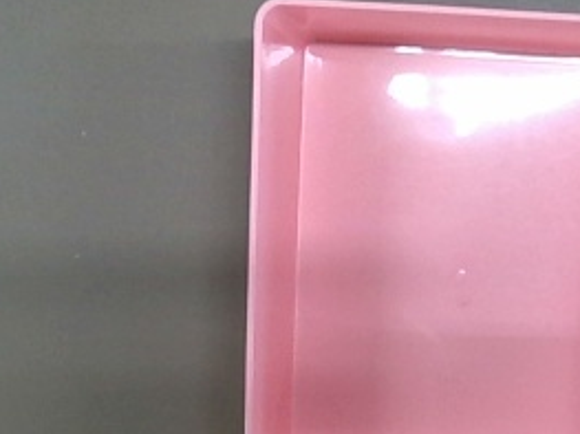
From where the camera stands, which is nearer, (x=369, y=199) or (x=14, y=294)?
(x=369, y=199)

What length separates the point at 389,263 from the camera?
0.570 m

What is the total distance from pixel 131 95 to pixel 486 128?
9.20 inches

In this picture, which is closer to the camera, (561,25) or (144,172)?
(561,25)

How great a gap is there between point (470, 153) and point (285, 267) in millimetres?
142

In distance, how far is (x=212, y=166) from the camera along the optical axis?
58.4 cm

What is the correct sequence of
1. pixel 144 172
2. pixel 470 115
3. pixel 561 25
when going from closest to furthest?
pixel 561 25, pixel 470 115, pixel 144 172

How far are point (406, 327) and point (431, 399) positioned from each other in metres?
0.054

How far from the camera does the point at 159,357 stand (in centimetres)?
60.5

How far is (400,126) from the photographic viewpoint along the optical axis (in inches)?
22.00

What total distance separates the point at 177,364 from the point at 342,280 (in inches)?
5.11

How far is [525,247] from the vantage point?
1.808 feet

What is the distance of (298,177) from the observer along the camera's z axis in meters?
0.574

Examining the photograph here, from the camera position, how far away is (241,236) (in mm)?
586

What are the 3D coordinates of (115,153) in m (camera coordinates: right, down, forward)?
(-0.113, -0.041, 0.595)

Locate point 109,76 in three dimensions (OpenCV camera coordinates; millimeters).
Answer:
(-115, -91, 590)

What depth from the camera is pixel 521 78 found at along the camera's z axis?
1.775 ft

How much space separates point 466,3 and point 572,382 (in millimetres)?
261

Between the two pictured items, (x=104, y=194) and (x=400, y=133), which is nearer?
(x=400, y=133)

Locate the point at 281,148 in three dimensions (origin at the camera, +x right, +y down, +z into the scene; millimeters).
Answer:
(-4, -41, 528)

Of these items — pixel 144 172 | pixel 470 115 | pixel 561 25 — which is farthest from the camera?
pixel 144 172

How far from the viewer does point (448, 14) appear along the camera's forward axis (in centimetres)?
45.8

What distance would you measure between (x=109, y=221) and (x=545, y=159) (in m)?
0.294
